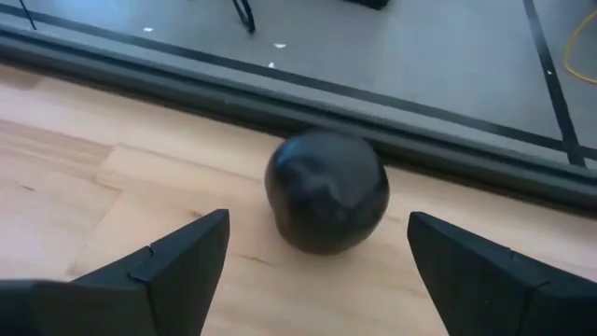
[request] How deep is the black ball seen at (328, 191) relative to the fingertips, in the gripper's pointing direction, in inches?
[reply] ~0.6 in.
